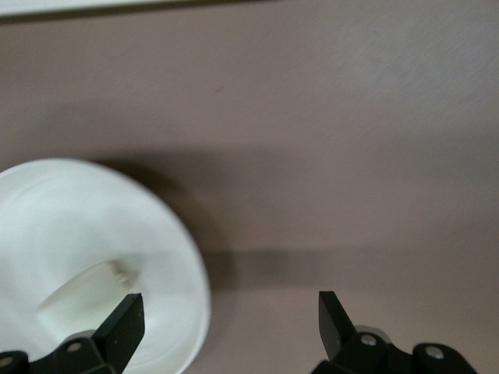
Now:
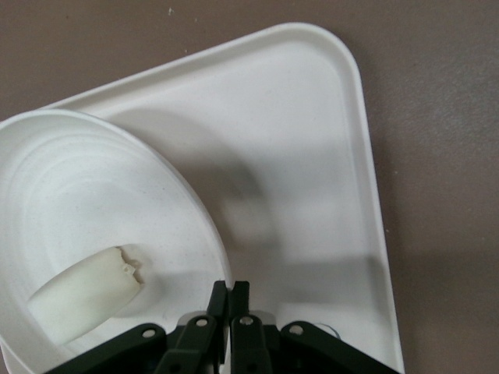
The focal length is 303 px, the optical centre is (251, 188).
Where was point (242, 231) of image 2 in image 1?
out of view
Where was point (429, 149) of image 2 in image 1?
out of view
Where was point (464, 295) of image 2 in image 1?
out of view
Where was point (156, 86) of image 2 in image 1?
out of view
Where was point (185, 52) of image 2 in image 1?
out of view
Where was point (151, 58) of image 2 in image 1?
out of view
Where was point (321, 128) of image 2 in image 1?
out of view
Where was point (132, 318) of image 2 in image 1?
out of view
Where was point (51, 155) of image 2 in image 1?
out of view
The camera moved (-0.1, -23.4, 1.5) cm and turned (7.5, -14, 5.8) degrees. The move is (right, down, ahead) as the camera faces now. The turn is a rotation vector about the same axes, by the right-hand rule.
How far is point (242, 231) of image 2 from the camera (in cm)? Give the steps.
In image 1: out of view, so can't triangulate
Estimated depth: about 17.7 cm
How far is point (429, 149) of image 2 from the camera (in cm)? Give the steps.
In image 1: out of view, so can't triangulate
Estimated depth: about 14.3 cm
